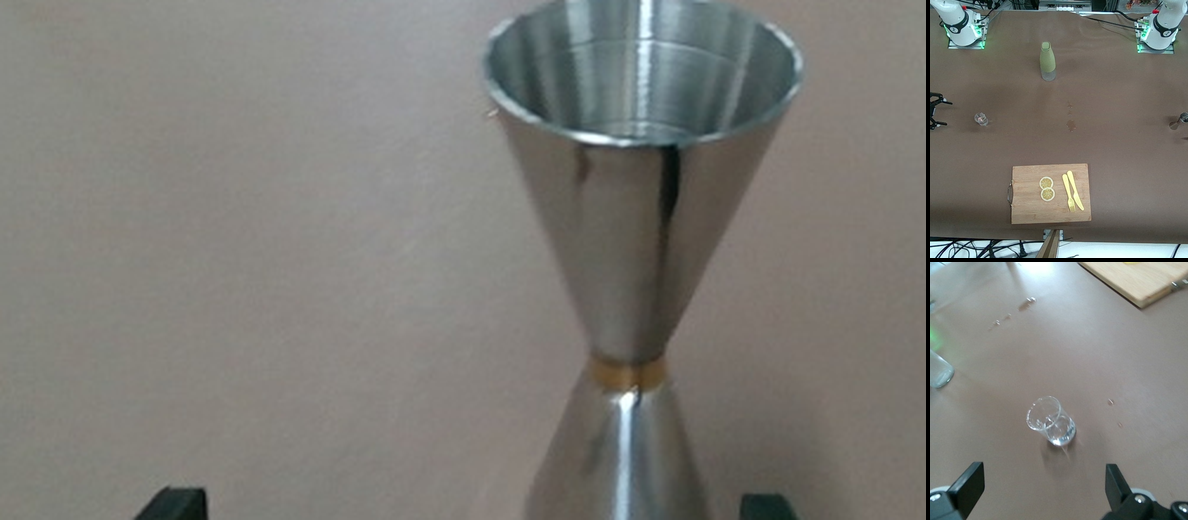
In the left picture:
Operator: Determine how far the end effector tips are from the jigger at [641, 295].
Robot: About 5.2 cm.
